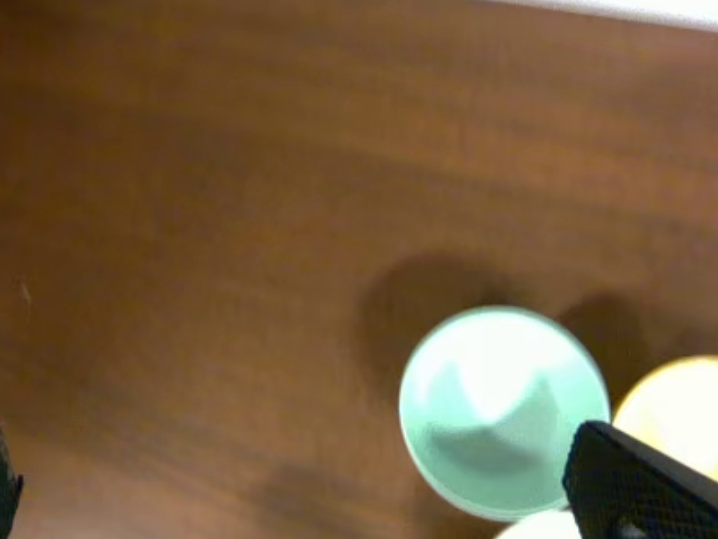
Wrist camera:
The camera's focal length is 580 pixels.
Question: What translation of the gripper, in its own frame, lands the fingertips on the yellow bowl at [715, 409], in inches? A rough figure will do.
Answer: right: 10 in / down: 7 in / forward: 8 in

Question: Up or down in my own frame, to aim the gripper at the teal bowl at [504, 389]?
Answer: down

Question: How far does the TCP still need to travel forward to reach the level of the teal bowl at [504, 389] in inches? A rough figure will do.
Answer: approximately 10 in

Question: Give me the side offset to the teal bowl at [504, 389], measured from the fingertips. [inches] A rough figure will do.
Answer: right: 6 in

